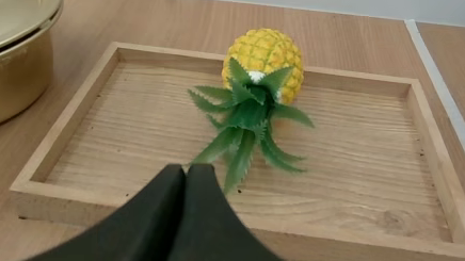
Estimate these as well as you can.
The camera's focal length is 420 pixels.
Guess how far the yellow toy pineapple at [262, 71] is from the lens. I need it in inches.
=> About 10.8 inches.
